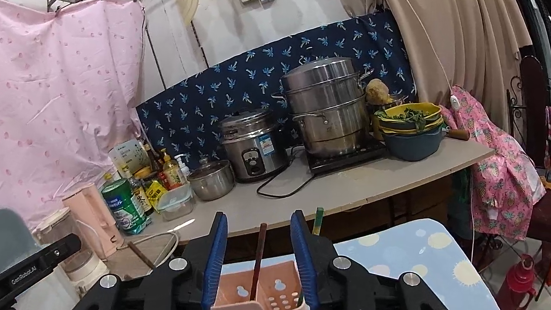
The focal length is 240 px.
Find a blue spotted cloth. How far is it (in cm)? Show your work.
Location: (181, 118)
Edge pixels: (259, 47), (295, 145)
Size in pixels = sqrt((295 - 259)^2 + (145 - 47)^2) = 104 px
Physical size: about 50.8 cm
Distance from the camera = focal length * physical size / size in pixels = 240 * 50.8 / 104 = 117.2 cm
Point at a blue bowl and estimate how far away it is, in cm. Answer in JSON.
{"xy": [419, 146], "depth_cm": 59.8}
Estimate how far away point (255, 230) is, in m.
0.625
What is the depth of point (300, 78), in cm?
72.4
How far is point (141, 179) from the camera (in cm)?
101.8
